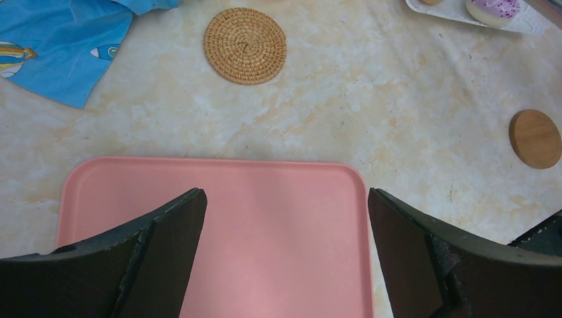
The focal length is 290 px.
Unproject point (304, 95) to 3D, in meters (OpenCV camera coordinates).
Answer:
(0.023, -0.078, 0.349)

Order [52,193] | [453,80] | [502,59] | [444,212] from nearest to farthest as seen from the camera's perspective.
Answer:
1. [52,193]
2. [444,212]
3. [453,80]
4. [502,59]

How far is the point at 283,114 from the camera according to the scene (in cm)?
33.7

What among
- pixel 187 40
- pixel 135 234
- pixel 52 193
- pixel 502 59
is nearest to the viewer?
pixel 135 234

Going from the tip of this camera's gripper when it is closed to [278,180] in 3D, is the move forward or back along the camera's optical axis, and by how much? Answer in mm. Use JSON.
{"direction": "forward", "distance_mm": 169}

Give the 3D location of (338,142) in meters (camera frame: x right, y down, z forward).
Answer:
(0.065, -0.021, 0.348)

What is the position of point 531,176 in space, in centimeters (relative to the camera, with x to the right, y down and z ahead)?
(35.7, 2.5, 41.0)

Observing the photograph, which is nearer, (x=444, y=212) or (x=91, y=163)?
(x=91, y=163)

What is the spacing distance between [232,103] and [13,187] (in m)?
0.219

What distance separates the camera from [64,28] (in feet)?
0.923

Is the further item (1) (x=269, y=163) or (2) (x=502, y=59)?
(2) (x=502, y=59)

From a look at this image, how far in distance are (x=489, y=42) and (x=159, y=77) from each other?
482 millimetres

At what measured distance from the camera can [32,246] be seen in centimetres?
25.6

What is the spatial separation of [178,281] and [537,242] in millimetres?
477

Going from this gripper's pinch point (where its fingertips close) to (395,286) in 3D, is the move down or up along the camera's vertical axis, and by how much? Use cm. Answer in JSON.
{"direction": "down", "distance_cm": 3.1}

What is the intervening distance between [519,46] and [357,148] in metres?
0.349

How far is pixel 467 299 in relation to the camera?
68mm

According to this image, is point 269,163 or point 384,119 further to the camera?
point 384,119

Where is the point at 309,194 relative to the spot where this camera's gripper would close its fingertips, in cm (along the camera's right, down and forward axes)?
(2.7, 2.0, 17.4)

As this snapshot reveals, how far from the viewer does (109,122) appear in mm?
290

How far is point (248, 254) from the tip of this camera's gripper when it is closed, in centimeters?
17.1

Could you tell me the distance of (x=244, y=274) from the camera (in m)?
0.292

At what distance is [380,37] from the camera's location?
39.2 centimetres

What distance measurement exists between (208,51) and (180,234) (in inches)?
10.40

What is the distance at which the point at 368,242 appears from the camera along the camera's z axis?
32.5 cm

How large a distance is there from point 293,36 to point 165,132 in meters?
0.196

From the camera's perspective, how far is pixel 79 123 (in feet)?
0.930
